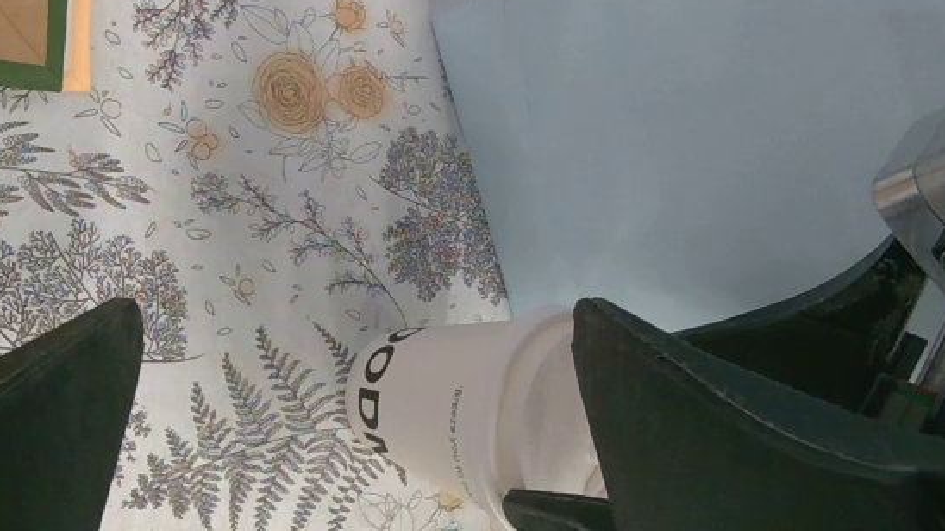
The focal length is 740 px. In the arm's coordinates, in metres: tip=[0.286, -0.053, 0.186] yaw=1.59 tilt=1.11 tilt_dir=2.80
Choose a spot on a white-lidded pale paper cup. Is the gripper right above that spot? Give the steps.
White-lidded pale paper cup: at (440, 381)
Spot straight below the gripper: (103, 300)
Error right in the image ≈ 0.107 m
Error up in the image ≈ -0.031 m
Image right, in the arm's axes = (cos(yaw), sin(yaw)) = (cos(1.59), sin(1.59)) = (-0.019, 1.000)
Image up, in the arm's axes = (-sin(yaw), cos(yaw)) = (-1.000, -0.019)
Move = error right * image right + error up * image up = 0.107 * (-0.019, 1.000) + (-0.031) * (-1.000, -0.019) = (0.029, 0.108) m
New position = tip + move = (0.286, -0.053) + (0.029, 0.108) = (0.315, 0.055) m
Distance to move = sqrt(0.029^2 + 0.108^2) = 0.112 m
Lined up (within 0.02 m)? 0.112 >= 0.02, so no
